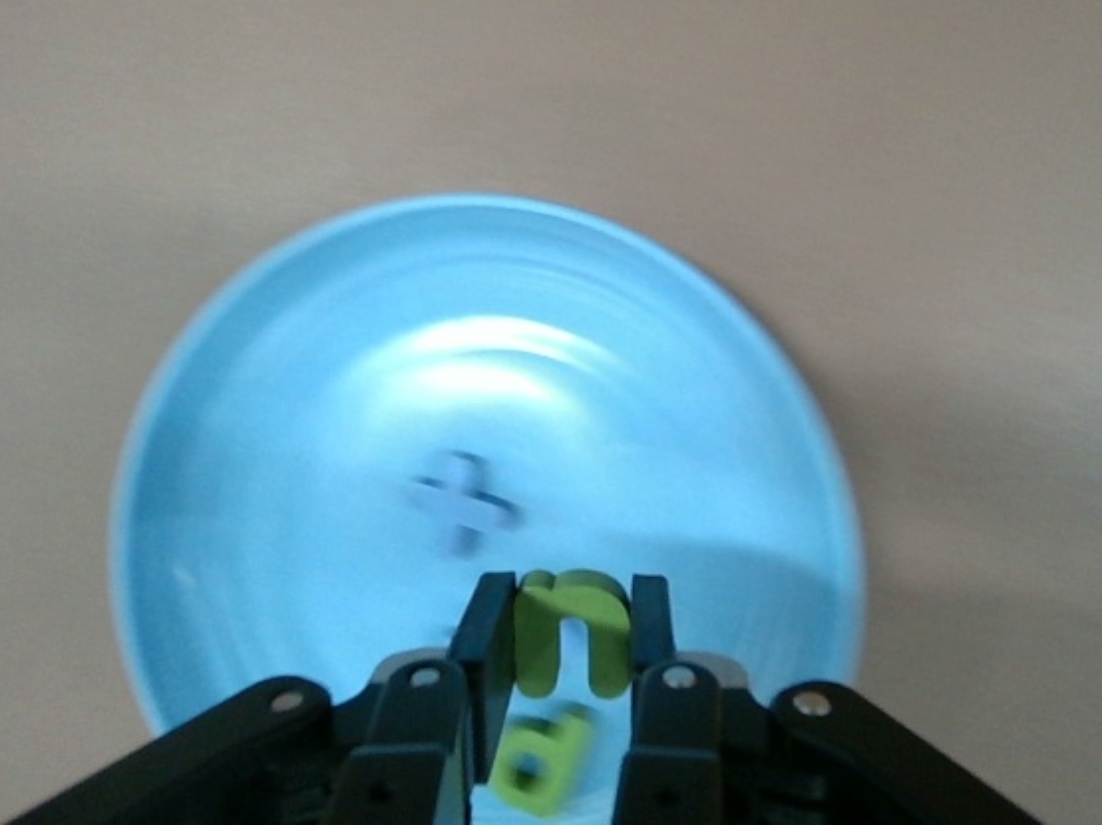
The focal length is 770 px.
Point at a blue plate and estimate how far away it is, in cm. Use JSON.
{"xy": [504, 348], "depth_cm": 21.8}
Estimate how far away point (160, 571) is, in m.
0.218
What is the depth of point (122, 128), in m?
0.237
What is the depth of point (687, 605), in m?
0.215
